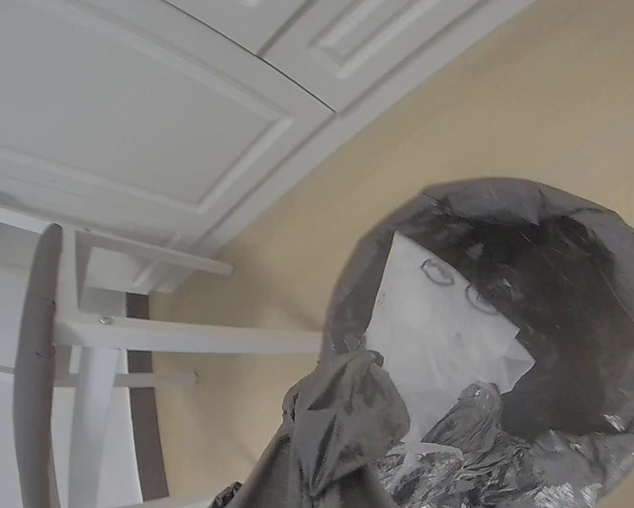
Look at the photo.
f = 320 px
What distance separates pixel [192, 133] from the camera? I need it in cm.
~49.1 cm
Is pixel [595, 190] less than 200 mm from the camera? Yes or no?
no
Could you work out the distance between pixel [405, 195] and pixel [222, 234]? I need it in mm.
~471 mm
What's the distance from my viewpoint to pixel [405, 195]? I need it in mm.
~511 mm
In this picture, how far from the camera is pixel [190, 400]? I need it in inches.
~32.9 in
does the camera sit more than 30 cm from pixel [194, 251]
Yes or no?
yes
